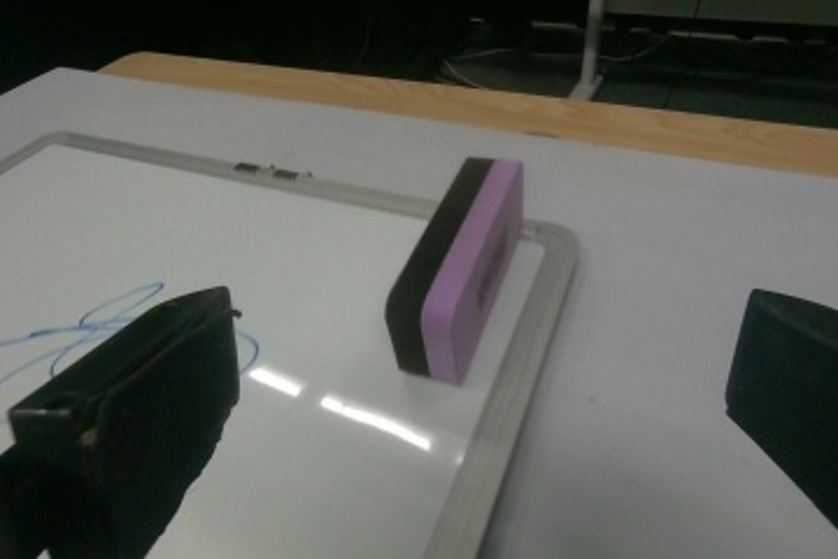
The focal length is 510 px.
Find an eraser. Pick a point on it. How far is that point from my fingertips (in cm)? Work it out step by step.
Where the fingertips would meet: at (469, 308), depth ≈ 11.2 cm
Eraser: at (462, 266), depth ≈ 20.6 cm
Forward = object depth - fingertip depth = 20.6 - 11.2 = 9.4 cm
Right of the fingertips ≈ 0.4 cm
Down from the fingertips ≈ -1.2 cm
Straight-line distance = √(forward² + right² + down²) = √(9.4² + 0.4² + (-1.2)²) = 9.5 cm
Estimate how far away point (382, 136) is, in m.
0.393
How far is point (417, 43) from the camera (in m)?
1.862
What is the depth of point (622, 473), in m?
0.198
